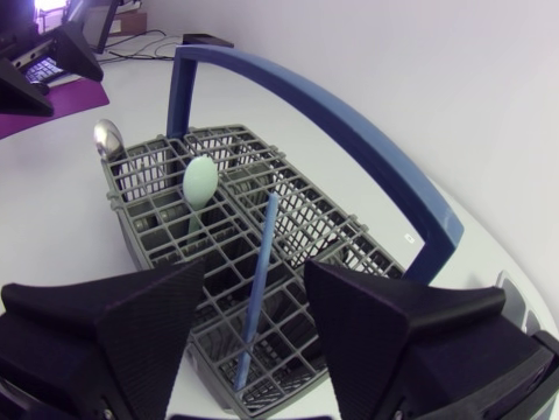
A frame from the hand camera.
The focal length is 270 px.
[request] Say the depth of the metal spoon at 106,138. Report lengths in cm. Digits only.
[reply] 16.4
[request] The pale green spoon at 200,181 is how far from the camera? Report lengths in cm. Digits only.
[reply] 15.9
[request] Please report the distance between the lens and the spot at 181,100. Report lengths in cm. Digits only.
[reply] 18.9
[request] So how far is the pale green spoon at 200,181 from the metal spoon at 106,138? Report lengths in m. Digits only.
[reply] 0.089
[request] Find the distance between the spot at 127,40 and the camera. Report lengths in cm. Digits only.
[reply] 92.0
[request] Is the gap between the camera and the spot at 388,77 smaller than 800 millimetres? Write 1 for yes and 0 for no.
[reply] 1
